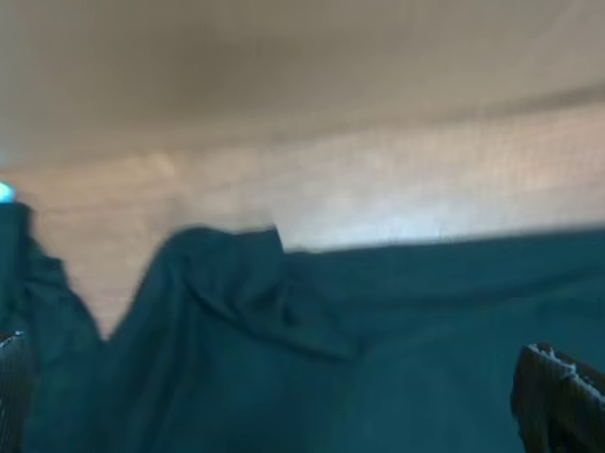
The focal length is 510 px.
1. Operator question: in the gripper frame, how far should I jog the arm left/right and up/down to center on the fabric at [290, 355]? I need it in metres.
0.012 to the right; 0.228 down
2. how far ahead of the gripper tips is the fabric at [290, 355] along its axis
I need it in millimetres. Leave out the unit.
227
